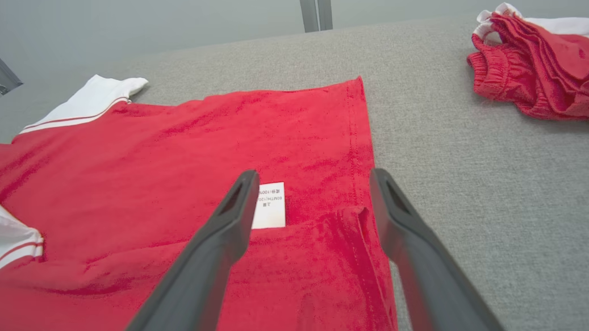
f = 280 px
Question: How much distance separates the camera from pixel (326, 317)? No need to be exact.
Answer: 165 mm

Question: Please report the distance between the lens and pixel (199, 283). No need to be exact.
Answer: 68 mm

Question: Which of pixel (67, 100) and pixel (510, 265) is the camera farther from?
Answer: pixel (67, 100)

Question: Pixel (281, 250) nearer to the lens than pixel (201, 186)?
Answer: yes

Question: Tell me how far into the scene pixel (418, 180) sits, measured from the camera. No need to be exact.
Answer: 209 mm

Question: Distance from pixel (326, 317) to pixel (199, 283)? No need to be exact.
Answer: 121 mm

